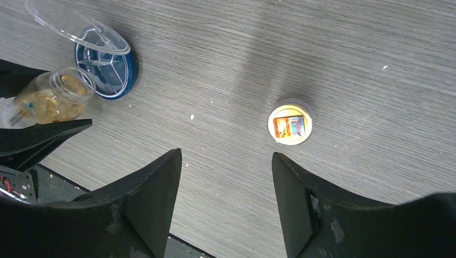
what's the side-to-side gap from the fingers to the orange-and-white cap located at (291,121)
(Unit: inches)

2.2 to the right

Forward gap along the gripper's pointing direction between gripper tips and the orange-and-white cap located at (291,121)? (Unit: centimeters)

4.7

